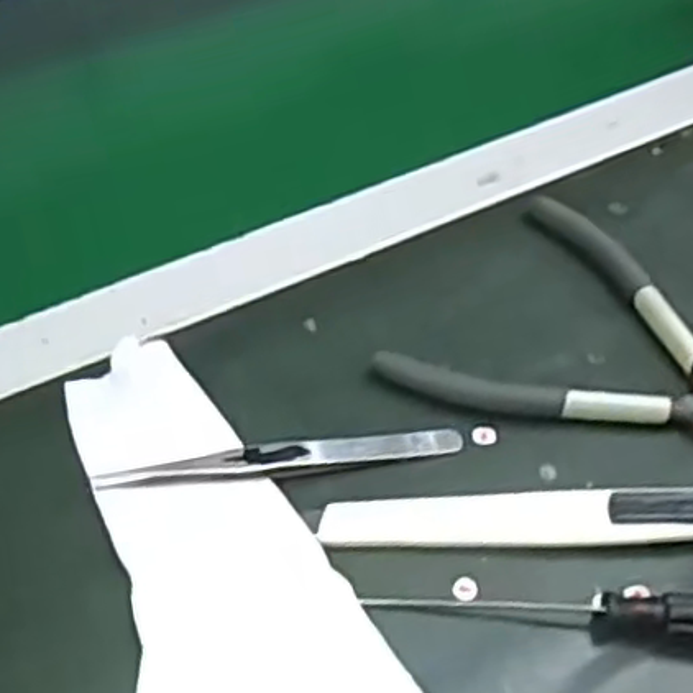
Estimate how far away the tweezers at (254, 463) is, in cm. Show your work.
Opposite edges: (89, 477), (463, 437)
Physical span across the line of sight ≈ 13.2 cm
Span in the image = sqrt((463 - 89)^2 + (477 - 437)^2) = 376 px
Focal length ≈ 1000 px
Depth = focal length * physical span / span in the image = 1000 * 13.2 / 376 = 35.1 cm
